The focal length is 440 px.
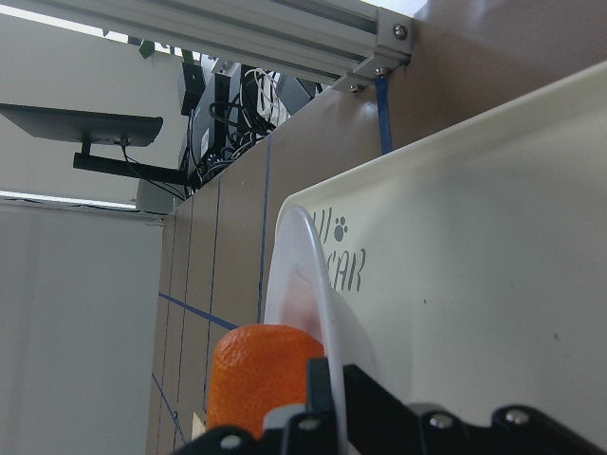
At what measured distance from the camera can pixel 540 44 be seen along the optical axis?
19.0cm

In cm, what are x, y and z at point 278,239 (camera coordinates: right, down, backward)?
(-1.8, 0.9, -26.2)

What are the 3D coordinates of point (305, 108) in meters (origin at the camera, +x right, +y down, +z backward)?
(-0.003, -0.112, -0.423)

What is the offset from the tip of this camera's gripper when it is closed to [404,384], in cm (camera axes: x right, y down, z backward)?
(4.4, 3.1, -9.0)

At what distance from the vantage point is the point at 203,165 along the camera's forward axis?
1026mm

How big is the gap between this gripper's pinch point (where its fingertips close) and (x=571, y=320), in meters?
0.092

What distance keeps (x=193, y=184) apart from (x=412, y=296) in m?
0.952

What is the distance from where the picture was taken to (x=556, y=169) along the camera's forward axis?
0.177 m

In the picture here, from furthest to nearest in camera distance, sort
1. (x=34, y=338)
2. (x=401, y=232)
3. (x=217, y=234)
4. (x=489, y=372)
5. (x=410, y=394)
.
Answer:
(x=34, y=338) → (x=217, y=234) → (x=401, y=232) → (x=410, y=394) → (x=489, y=372)

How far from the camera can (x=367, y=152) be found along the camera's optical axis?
313 mm

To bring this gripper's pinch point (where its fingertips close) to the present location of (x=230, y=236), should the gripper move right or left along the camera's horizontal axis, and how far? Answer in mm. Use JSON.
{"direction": "left", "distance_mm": 125}

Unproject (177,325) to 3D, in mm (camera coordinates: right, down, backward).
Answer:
(-297, 228, -990)

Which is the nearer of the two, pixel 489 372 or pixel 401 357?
pixel 489 372

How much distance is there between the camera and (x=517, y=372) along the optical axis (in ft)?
0.605

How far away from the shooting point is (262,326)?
20.8 cm

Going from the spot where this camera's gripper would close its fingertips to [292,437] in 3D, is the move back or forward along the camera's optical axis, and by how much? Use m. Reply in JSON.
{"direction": "back", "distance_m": 0.053}

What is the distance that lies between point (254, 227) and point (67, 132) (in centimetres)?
74.9

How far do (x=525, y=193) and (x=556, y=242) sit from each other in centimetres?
2.6

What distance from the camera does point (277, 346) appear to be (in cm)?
19.4

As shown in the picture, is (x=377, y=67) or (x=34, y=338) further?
(x=34, y=338)

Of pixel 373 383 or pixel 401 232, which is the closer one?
pixel 373 383

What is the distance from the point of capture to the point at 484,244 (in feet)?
0.682

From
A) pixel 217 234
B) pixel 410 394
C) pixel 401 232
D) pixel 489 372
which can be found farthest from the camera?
pixel 217 234

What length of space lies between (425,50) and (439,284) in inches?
5.50

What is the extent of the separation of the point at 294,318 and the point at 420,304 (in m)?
0.071

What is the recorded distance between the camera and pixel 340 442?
0.116m

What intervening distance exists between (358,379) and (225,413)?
0.251 ft
